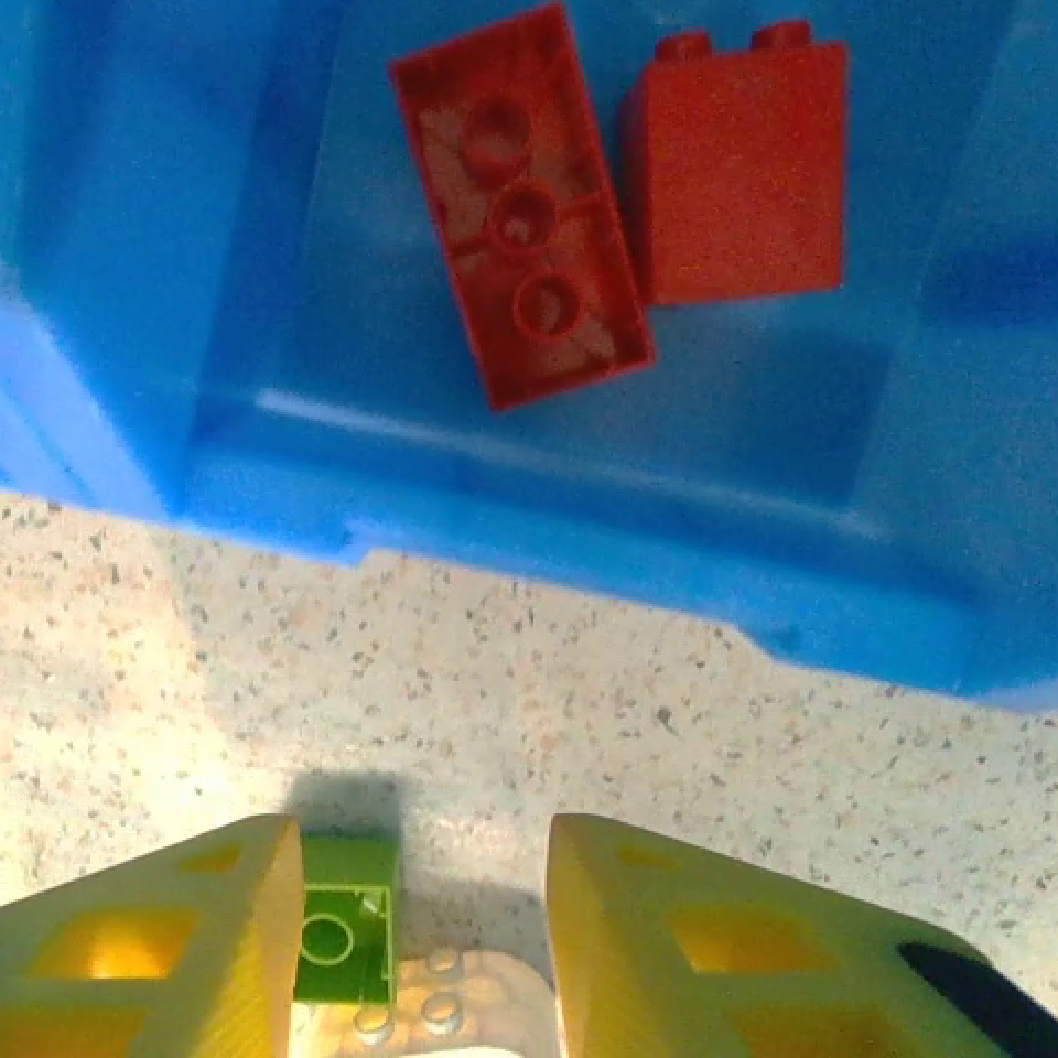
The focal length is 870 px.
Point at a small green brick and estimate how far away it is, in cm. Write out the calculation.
Position in the image: (340, 948)
Edge pixels: (344, 1003), (351, 833)
Span in the image = √((351 − 344)² + (1003 − 833)²) = 170 px
Physical span ≈ 3.7 cm
Distance = focal length × physical span / span in the image = 870 × 3.7 / 170 = 18.9 cm
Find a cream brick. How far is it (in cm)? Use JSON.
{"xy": [463, 1012], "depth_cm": 19.3}
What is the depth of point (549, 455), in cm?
18.3
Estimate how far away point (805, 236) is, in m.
0.14
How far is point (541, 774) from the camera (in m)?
0.20
